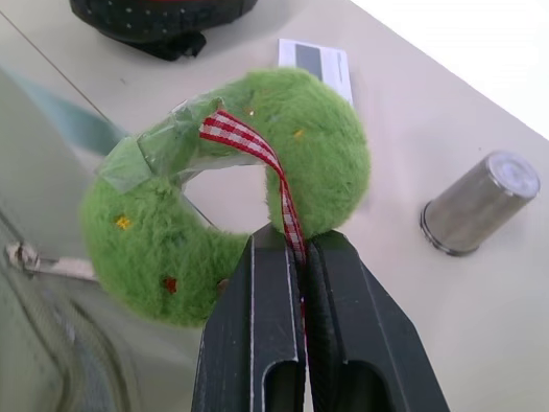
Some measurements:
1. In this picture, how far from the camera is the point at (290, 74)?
3.9 inches.
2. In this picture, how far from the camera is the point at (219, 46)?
17.8 inches.
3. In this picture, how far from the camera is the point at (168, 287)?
3.7 inches.
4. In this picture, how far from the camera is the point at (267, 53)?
18.3 inches.
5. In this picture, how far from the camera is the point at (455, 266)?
14.5 inches.
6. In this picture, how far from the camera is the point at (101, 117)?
14.5 inches.
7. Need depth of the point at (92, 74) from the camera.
15.4 inches.
